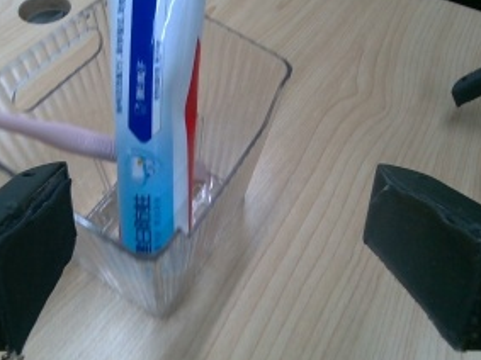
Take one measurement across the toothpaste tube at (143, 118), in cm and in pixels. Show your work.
Actual size: about 3.8 cm
Opposite edges: (114, 118), (196, 118)
Size in pixels = 196 - 114 = 82 px
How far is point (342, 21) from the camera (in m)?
0.357
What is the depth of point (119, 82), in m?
0.154
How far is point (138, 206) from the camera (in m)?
0.167
